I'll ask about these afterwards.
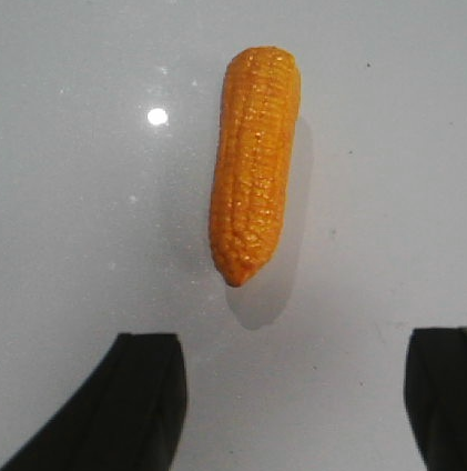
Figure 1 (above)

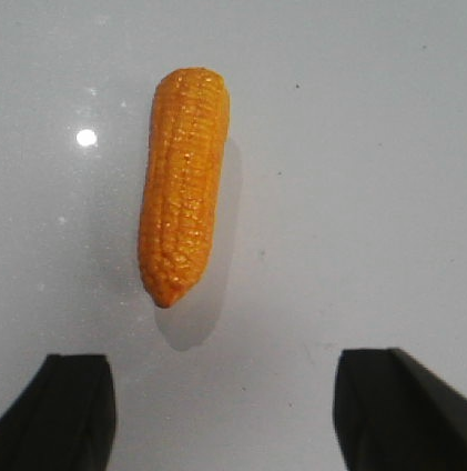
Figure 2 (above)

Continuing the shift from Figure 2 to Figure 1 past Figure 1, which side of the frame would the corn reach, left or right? right
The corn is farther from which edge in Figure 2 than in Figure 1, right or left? right
